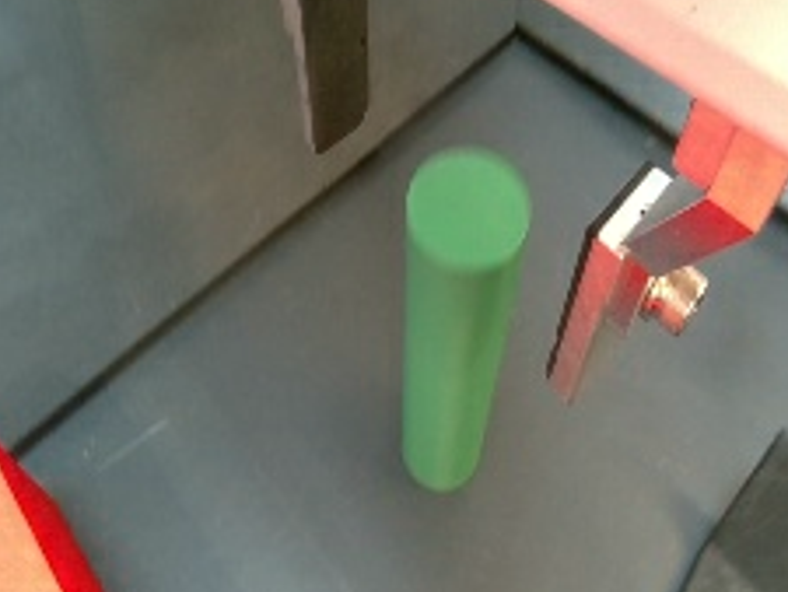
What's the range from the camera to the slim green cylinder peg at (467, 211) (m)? 0.142
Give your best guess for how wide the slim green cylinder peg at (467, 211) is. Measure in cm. 2.9
